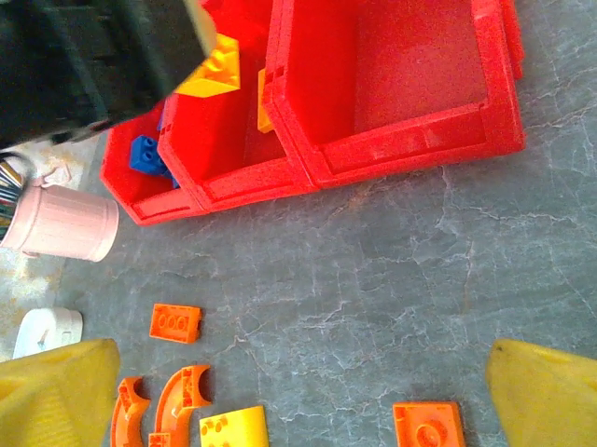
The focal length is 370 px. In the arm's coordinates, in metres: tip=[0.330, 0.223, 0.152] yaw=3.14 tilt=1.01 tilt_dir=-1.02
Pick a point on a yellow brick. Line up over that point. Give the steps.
Yellow brick: pixel (234, 431)
Spot straight below the gripper: (468, 355)
Error right in the image ≈ -0.157 m
Error up in the image ≈ -0.050 m
Image right, in the arm's axes = (cos(yaw), sin(yaw)) = (cos(3.14), sin(3.14)) = (-1.000, 0.002)
Image up, in the arm's axes = (-sin(yaw), cos(yaw)) = (-0.002, -1.000)
Move = error right × image right + error up × image up = -0.157 × (-1.000, 0.002) + (-0.050) × (-0.002, -1.000) = (0.157, 0.050) m
New position = tip + move = (0.330, 0.223) + (0.157, 0.050) = (0.487, 0.273) m
Distance to move = √(0.157² + 0.050²) = 0.165 m
Lined up to begin with (within 0.02 m)? 0.165 ≥ 0.02, so no
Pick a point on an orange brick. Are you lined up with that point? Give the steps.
Orange brick: pixel (175, 322)
Spot straight below the gripper: (468, 355)
Error right in the image ≈ -0.250 m
Error up in the image ≈ 0.029 m
Image right, in the arm's axes = (cos(yaw), sin(yaw)) = (cos(3.14), sin(3.14)) = (-1.000, 0.002)
Image up, in the arm's axes = (-sin(yaw), cos(yaw)) = (-0.002, -1.000)
Move = error right × image right + error up × image up = -0.250 × (-1.000, 0.002) + 0.029 × (-0.002, -1.000) = (0.250, -0.030) m
New position = tip + move = (0.330, 0.223) + (0.250, -0.030) = (0.580, 0.193) m
Distance to move = √(0.250² + (-0.030)²) = 0.252 m
Lined up (within 0.02 m)? 0.252 ≥ 0.02, so no
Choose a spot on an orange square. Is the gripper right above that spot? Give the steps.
Orange square: pixel (429, 429)
Spot straight below the gripper: (468, 355)
Error right in the image ≈ -0.022 m
Error up in the image ≈ -0.036 m
Image right, in the arm's axes = (cos(yaw), sin(yaw)) = (cos(3.14), sin(3.14)) = (-1.000, 0.002)
Image up, in the arm's axes = (-sin(yaw), cos(yaw)) = (-0.002, -1.000)
Move = error right × image right + error up × image up = -0.022 × (-1.000, 0.002) + (-0.036) × (-0.002, -1.000) = (0.022, 0.036) m
New position = tip + move = (0.330, 0.223) + (0.022, 0.036) = (0.352, 0.259) m
Distance to move = √(0.022² + 0.036²) = 0.042 m
Lined up (within 0.02 m)? 0.042 ≥ 0.02, so no
